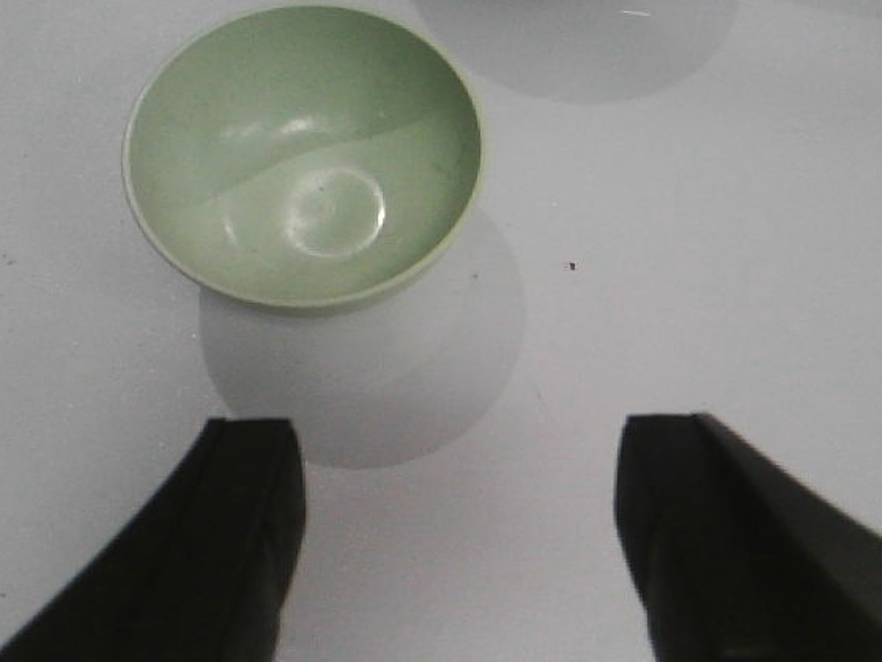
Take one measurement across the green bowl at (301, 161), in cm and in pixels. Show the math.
Real span ≈ 13.4 cm
Edges: (123, 158), (479, 158)
Apparent span = 479 - 123 = 356 px
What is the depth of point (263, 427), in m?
0.108
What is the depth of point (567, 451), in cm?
30.7
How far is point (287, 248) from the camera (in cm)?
34.1
